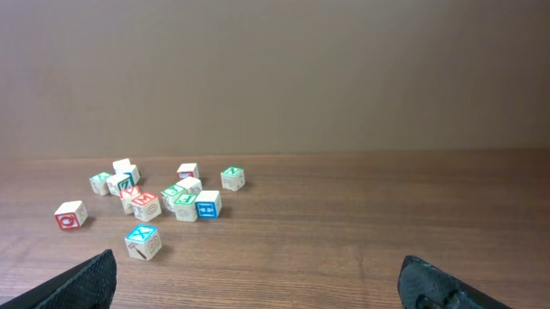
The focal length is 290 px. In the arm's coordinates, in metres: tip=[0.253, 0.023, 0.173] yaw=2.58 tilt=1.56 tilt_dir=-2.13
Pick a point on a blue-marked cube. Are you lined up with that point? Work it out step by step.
Blue-marked cube: at (142, 242)
Going straight down, the gripper lands: below the picture
Error right in the picture ~ -0.151 m
Error up in the picture ~ 0.206 m
Picture right, in the arm's axes = (cos(yaw), sin(yaw)) = (cos(2.58), sin(2.58)) = (-0.846, 0.533)
Picture up, in the arm's axes = (-sin(yaw), cos(yaw)) = (-0.533, -0.846)
Move = error right * picture right + error up * picture up = -0.151 * (-0.846, 0.533) + 0.206 * (-0.533, -0.846) = (0.018, -0.255) m
New position = tip + move = (0.253, 0.023) + (0.018, -0.255) = (0.271, -0.232) m
Distance to move = sqrt(0.018**2 + (-0.255)**2) = 0.256 m
Lined up (within 0.02 m)? 0.256 >= 0.02, so no
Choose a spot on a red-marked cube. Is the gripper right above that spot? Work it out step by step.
Red-marked cube: at (71, 215)
Going straight down, the gripper lands: below the picture
Error right in the picture ~ -0.289 m
Error up in the picture ~ 0.283 m
Picture right, in the arm's axes = (cos(yaw), sin(yaw)) = (cos(2.58), sin(2.58)) = (-0.846, 0.533)
Picture up, in the arm's axes = (-sin(yaw), cos(yaw)) = (-0.533, -0.846)
Move = error right * picture right + error up * picture up = -0.289 * (-0.846, 0.533) + 0.283 * (-0.533, -0.846) = (0.094, -0.393) m
New position = tip + move = (0.253, 0.023) + (0.094, -0.393) = (0.347, -0.370) m
Distance to move = sqrt(0.094**2 + (-0.393)**2) = 0.404 m
Lined up (within 0.02 m)? 0.404 >= 0.02, so no
